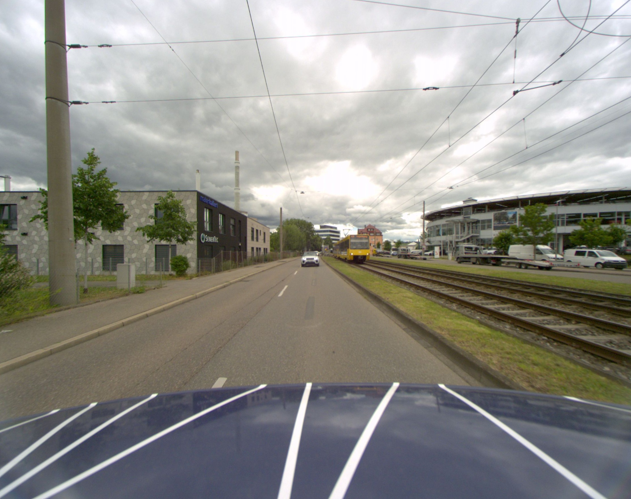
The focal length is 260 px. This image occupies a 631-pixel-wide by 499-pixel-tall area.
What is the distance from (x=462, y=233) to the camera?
64.9 metres

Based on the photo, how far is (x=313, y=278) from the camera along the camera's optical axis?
15.1m

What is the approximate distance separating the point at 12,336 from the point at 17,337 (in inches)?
11.1

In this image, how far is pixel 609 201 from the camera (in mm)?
49089

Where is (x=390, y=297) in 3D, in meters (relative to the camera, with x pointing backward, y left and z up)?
(-7.56, -2.18, -1.42)

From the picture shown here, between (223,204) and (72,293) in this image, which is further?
(223,204)

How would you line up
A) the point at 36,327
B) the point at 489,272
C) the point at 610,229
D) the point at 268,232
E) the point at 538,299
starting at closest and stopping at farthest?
the point at 36,327 → the point at 538,299 → the point at 489,272 → the point at 610,229 → the point at 268,232

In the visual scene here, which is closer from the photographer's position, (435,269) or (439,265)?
(435,269)

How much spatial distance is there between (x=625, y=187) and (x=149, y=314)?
7778 cm

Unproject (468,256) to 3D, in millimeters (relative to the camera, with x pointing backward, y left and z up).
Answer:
(-32762, -19122, -973)

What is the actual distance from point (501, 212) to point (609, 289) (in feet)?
192

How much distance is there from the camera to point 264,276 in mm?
18432

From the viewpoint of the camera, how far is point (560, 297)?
342 inches

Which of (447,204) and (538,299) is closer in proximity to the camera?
(538,299)

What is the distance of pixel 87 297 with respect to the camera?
9435mm

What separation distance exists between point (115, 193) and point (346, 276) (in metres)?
11.1

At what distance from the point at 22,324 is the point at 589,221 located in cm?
4874

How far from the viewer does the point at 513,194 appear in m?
55.0

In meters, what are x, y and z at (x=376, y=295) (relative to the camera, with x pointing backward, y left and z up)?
(-8.03, -1.87, -1.45)

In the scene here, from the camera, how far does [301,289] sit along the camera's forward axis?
11582 millimetres

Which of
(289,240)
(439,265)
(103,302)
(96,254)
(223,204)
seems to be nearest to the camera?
(103,302)

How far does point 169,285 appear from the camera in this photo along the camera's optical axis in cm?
1255

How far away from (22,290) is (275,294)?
7101mm
